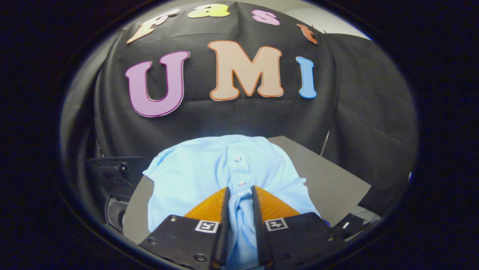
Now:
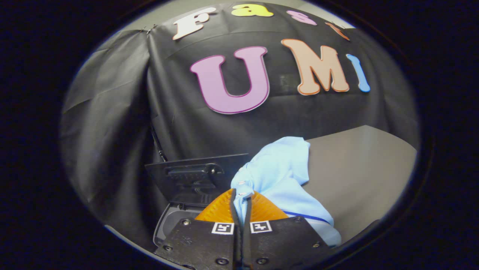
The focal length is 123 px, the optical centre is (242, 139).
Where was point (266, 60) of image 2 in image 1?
[187, 65]
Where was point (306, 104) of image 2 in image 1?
[222, 109]
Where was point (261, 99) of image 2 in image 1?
[175, 104]
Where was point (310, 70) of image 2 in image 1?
[231, 74]
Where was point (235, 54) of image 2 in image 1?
[161, 59]
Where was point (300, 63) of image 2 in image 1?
[220, 66]
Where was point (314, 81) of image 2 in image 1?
[233, 86]
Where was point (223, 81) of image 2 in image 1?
[146, 86]
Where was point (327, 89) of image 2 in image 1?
[249, 94]
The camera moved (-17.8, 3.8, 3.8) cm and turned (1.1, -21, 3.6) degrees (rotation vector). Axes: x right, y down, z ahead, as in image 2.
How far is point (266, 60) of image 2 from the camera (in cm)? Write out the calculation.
Same point in image 1: (187, 65)
Lens distortion: too large to triangulate
Depth ≈ 36.4 cm
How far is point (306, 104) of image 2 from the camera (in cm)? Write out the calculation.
Same point in image 1: (222, 109)
Lens distortion: too large to triangulate
Depth ≈ 42.6 cm
